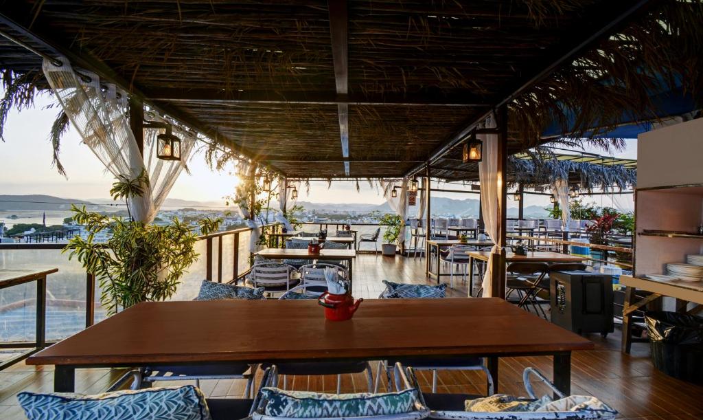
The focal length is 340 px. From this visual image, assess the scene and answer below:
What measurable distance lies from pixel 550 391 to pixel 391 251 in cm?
809

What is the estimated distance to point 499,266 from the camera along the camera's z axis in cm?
391

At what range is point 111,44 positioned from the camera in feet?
8.16

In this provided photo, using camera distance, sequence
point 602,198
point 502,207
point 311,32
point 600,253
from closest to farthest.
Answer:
1. point 311,32
2. point 502,207
3. point 600,253
4. point 602,198

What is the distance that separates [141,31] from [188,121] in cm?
200

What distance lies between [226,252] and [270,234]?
8.76 ft

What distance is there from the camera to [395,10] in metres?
2.14

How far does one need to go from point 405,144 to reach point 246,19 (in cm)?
434

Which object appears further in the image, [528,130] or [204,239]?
[204,239]

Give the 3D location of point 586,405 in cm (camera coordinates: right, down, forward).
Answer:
(67, 55, 96)

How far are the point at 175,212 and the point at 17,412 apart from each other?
2.10 meters

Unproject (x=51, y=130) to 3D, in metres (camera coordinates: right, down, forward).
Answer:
(-3.13, -0.83, 3.50)

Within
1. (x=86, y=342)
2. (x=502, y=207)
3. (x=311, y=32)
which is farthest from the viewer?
(x=502, y=207)

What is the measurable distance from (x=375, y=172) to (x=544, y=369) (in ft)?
27.8

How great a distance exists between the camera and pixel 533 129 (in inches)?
158

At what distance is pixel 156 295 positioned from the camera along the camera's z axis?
10.6 ft

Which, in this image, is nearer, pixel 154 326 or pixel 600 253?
pixel 154 326

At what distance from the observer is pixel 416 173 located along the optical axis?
1037 cm

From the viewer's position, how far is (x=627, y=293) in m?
3.49

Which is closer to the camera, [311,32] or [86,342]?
[86,342]

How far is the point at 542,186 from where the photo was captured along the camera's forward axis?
12922 millimetres

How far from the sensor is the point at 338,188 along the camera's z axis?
13.6m

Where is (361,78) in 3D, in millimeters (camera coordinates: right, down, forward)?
(93, -1231, 3154)
